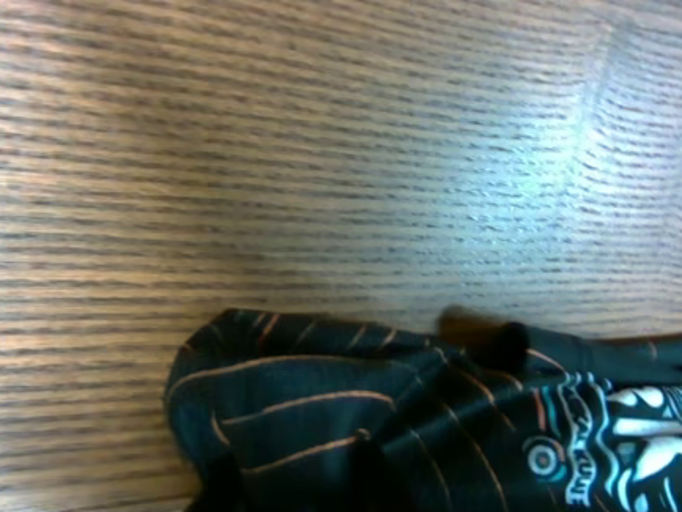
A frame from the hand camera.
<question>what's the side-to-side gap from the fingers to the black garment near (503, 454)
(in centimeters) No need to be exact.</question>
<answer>Right by 4 centimeters.</answer>
